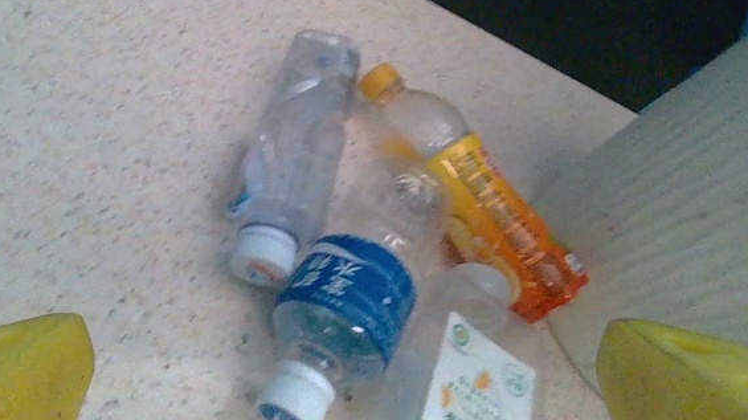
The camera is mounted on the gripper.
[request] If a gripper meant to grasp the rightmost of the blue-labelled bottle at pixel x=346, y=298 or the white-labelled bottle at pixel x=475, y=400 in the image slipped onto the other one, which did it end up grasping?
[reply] the blue-labelled bottle
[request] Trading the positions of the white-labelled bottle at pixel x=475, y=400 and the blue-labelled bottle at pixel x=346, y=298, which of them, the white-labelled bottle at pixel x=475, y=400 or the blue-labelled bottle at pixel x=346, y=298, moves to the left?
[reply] the white-labelled bottle
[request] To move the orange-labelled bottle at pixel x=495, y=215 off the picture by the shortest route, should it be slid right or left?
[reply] right
